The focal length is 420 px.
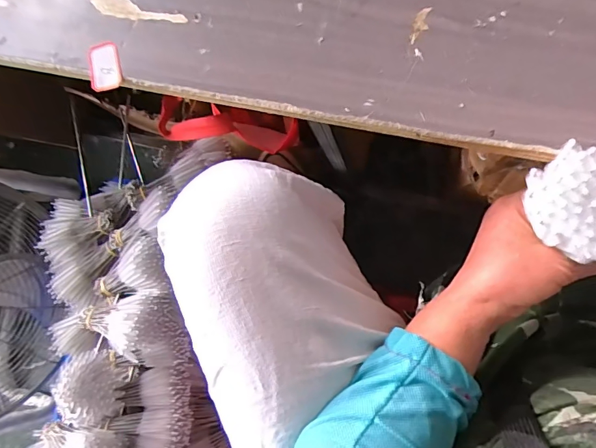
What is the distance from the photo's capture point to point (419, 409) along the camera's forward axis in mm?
257

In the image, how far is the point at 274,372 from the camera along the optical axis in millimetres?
270

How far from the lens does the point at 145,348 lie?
0.583 meters

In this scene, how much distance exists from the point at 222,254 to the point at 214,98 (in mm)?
115

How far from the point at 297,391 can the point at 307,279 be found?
0.240 ft

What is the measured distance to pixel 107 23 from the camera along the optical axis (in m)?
0.313

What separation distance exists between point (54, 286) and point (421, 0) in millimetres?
611

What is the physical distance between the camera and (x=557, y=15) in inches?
10.27

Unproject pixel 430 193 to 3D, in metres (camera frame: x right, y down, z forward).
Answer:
(0.285, -0.065, 0.912)

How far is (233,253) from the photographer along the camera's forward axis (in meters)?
0.259

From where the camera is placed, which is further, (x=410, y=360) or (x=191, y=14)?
(x=191, y=14)

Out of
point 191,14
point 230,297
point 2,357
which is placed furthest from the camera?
point 2,357

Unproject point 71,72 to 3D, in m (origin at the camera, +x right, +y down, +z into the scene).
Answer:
(-0.173, -0.115, 0.323)

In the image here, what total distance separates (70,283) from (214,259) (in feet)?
1.634

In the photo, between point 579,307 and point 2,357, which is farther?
point 2,357

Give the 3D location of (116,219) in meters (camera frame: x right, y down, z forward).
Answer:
(-0.274, -0.007, 0.640)

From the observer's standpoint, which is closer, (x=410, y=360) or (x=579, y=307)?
(x=410, y=360)

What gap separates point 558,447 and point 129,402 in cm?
54.9

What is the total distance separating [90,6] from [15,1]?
6.5 cm

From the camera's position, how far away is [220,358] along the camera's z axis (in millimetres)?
280

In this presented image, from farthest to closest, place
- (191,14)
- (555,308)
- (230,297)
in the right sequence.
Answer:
(555,308) → (191,14) → (230,297)

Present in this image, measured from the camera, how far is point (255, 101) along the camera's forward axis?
291 millimetres

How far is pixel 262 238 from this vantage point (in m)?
0.263
